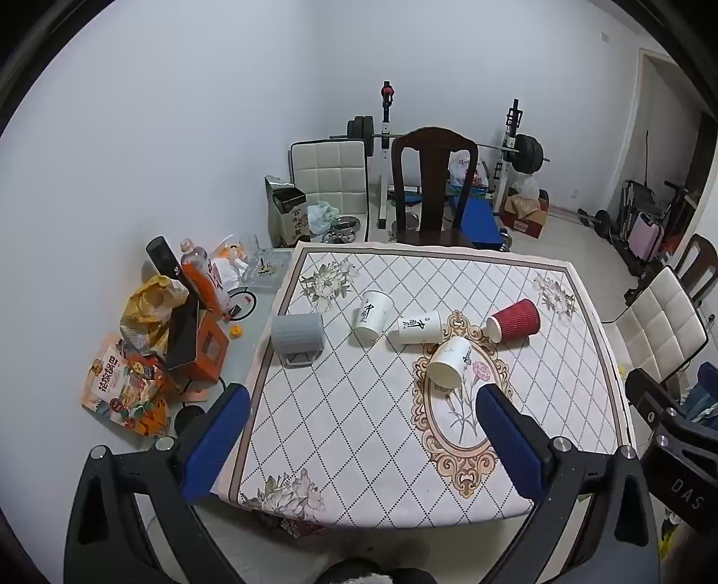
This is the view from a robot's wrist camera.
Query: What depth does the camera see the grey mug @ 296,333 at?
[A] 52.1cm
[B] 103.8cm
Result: [A]
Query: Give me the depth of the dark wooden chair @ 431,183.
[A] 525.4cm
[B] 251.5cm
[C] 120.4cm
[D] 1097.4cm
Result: [C]
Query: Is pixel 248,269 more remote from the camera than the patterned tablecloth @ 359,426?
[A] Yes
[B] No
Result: [A]
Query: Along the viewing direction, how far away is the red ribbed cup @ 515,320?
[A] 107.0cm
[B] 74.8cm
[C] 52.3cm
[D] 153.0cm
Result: [C]
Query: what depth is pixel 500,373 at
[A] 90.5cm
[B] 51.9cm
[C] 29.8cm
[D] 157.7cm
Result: [B]
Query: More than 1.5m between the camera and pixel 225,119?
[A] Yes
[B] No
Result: [B]
